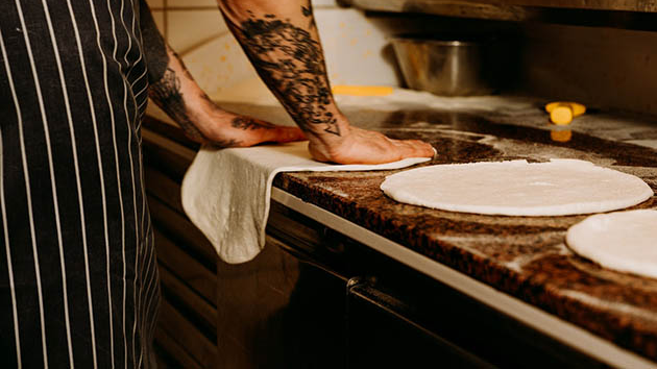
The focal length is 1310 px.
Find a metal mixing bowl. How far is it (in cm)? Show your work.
Pixel: (449, 64)
Endpoints: (396, 57), (501, 70)
Apparent size = sqrt((501 - 396)^2 + (70 - 57)^2) = 106 px
Actual size: about 17.9 cm
Distance from the camera = focal length * actual size / apparent size = 1310 * 17.9 / 106 = 221.2 cm
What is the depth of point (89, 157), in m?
1.43
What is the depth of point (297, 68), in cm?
155.5
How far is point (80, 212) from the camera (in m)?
1.43
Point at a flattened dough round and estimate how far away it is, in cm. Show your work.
Pixel: (517, 188)
Endpoints: (382, 186), (651, 190)
Apparent size = sqrt((651 - 382)^2 + (190 - 186)^2) = 269 px
Actual size: about 30.1 cm
Distance from the camera = focal length * actual size / apparent size = 1310 * 30.1 / 269 = 146.6 cm
